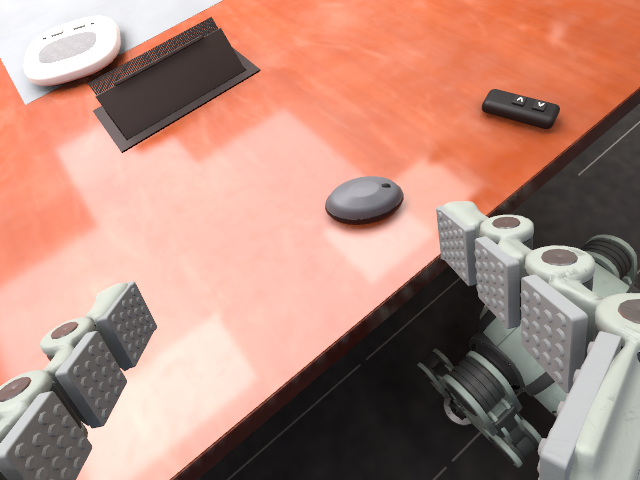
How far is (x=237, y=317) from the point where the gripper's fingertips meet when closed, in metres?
0.307

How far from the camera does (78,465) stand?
3.83 inches

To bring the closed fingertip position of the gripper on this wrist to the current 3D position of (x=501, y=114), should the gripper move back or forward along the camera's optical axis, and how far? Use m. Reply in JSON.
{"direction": "forward", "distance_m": 0.375}

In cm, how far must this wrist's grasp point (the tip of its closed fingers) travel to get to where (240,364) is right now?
29.4

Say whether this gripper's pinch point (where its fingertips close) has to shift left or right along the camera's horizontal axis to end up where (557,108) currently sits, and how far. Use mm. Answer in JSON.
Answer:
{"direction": "right", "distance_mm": 324}

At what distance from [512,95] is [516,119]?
35mm

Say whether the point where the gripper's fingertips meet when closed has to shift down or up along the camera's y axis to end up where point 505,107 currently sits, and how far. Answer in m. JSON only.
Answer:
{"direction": "up", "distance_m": 0.190}

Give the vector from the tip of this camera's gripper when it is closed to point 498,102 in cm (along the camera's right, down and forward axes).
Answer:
(25.4, -19.8, 37.2)

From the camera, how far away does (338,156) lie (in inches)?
21.11

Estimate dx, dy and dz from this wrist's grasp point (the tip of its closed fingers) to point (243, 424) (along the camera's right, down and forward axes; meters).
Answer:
(-0.067, 0.176, 0.239)

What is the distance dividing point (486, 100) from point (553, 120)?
8.8cm

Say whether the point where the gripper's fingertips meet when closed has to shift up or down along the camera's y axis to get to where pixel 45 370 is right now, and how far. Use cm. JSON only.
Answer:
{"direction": "down", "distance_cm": 2.5}

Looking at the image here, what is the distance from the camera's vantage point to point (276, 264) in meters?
0.462

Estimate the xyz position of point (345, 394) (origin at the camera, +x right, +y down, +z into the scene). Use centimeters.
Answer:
(7.3, 44.1, 109.1)

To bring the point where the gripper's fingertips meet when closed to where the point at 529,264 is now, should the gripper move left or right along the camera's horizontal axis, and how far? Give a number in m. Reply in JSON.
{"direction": "right", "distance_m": 0.064}

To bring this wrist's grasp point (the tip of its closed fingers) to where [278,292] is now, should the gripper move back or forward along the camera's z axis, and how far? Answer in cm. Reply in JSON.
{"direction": "forward", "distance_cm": 29.4}

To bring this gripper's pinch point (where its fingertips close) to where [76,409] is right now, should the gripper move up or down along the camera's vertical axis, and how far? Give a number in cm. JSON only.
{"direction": "down", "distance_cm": 3.7}

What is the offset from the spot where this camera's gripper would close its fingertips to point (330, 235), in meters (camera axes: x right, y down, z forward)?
(0.024, -0.016, 0.324)

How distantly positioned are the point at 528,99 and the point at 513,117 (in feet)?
0.102

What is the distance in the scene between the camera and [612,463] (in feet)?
0.189
